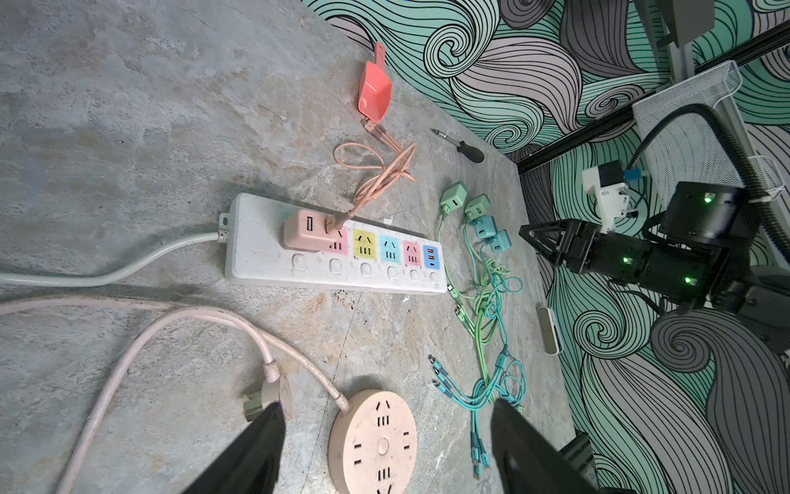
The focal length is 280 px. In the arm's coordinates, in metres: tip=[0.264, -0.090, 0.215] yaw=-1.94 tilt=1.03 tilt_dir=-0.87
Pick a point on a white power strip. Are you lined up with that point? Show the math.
White power strip: at (256, 256)
Going straight down, the gripper lands at: (237, 391)
Offset right in the picture: about -0.010 m (as if seen from straight overhead; perspective puts the point's pixel right of the landing spot)
Offset up in the picture: about 0.107 m
Picture right, in the arm's axes = (cos(yaw), sin(yaw)) = (cos(-1.94), sin(-1.94)) = (-0.361, -0.933)
Picture up, in the arm's axes = (-sin(yaw), cos(yaw)) = (0.933, -0.361)
Move = offset right * picture right + offset up * picture up = -0.010 * (-0.361, -0.933) + 0.107 * (0.933, -0.361) = (0.103, -0.029) m
Goal = tip + move = (0.264, -0.090) + (0.103, -0.029) = (0.367, -0.119) m
Length of the move = sqrt(0.103^2 + (-0.029)^2) = 0.107 m
Lined up (within 0.02 m)? 0.107 >= 0.02, so no
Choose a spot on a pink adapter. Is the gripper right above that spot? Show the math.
Pink adapter: at (305, 233)
Going straight down, the gripper lands at: (237, 391)
Offset right in the picture: about 0.016 m
Offset up in the picture: about 0.121 m
Picture right, in the arm's axes = (cos(yaw), sin(yaw)) = (cos(-1.94), sin(-1.94)) = (-0.361, -0.933)
Picture up, in the arm's axes = (-sin(yaw), cos(yaw)) = (0.933, -0.361)
Move = offset right * picture right + offset up * picture up = 0.016 * (-0.361, -0.933) + 0.121 * (0.933, -0.361) = (0.107, -0.059) m
Goal = tip + move = (0.264, -0.090) + (0.107, -0.059) = (0.371, -0.149) m
Length of the move = sqrt(0.107^2 + (-0.059)^2) = 0.122 m
Lined up (within 0.02 m)? 0.122 >= 0.02, so no
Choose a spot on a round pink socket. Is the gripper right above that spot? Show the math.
Round pink socket: at (375, 445)
Going straight down, the gripper lands at: (237, 391)
Offset right in the picture: about 0.135 m
Offset up in the picture: about -0.051 m
Picture right, in the arm's axes = (cos(yaw), sin(yaw)) = (cos(-1.94), sin(-1.94)) = (-0.361, -0.933)
Picture up, in the arm's axes = (-sin(yaw), cos(yaw)) = (0.933, -0.361)
Move = offset right * picture right + offset up * picture up = 0.135 * (-0.361, -0.933) + (-0.051) * (0.933, -0.361) = (-0.096, -0.108) m
Goal = tip + move = (0.264, -0.090) + (-0.096, -0.108) = (0.168, -0.198) m
Length of the move = sqrt((-0.096)^2 + (-0.108)^2) = 0.144 m
Lined up (within 0.02 m)? 0.144 >= 0.02, so no
